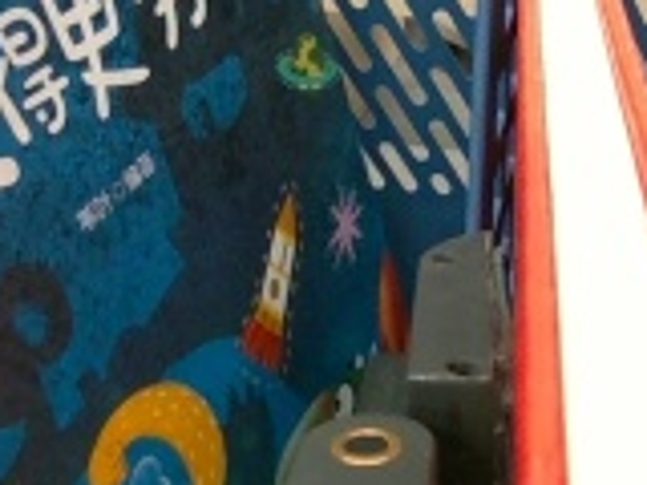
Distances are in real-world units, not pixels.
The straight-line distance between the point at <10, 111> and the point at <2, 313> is 30mm.
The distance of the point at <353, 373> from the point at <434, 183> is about 68mm.
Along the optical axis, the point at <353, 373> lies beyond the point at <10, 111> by 107mm.
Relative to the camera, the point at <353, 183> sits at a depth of 247mm.
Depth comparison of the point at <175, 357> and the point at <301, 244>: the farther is the point at <301, 244>.
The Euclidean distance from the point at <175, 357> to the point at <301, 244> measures 54mm.
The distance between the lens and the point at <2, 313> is 140mm.
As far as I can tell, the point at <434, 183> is 277mm from the camera.
